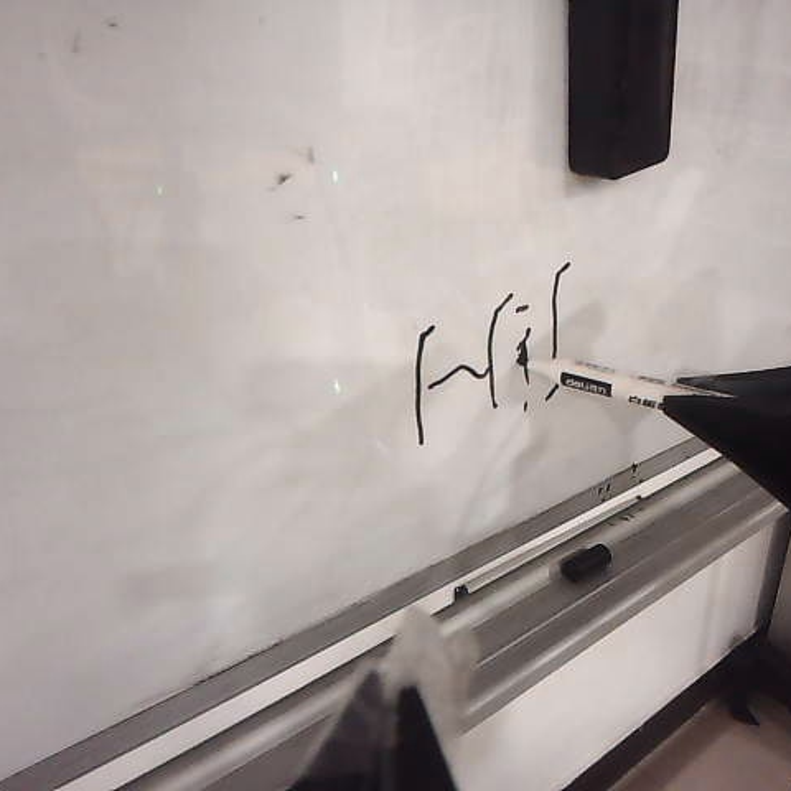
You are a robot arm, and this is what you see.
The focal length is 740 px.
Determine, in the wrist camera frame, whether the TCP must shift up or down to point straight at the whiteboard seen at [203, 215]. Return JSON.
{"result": "up"}
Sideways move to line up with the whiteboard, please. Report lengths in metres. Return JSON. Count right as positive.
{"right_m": -0.078}
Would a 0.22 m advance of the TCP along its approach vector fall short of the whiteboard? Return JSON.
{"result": false}
